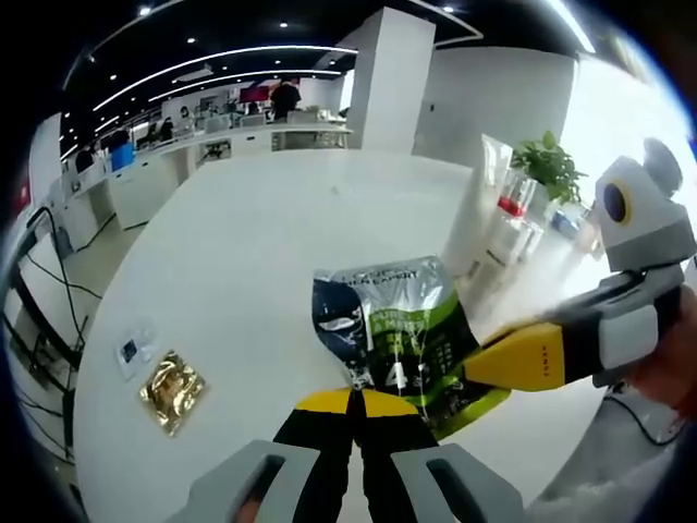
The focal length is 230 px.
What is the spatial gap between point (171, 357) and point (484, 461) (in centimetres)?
29.8

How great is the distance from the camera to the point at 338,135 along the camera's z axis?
2223 millimetres

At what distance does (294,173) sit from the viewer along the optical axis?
0.569 meters

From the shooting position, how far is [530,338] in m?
0.073

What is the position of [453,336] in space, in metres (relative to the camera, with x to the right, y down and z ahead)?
(0.057, 0.032, 0.128)

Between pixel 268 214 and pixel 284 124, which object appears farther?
pixel 284 124

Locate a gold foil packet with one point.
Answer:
(169, 390)

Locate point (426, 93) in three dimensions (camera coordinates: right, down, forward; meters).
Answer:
(1.020, -2.833, 2.458)

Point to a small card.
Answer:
(136, 347)

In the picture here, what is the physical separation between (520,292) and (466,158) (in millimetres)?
2744

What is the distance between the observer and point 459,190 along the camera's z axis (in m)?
0.652

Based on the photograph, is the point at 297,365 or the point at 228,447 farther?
the point at 297,365

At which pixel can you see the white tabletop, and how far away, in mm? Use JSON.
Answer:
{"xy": [251, 251], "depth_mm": 292}

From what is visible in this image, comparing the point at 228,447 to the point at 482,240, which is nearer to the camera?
the point at 228,447

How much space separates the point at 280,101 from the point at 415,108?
2.250m

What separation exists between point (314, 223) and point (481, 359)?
12.87 inches

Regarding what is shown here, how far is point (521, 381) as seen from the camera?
0.238 ft

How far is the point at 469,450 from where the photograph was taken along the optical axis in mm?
135

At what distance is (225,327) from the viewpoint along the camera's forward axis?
0.655 ft

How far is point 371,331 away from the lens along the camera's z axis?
0.485 feet
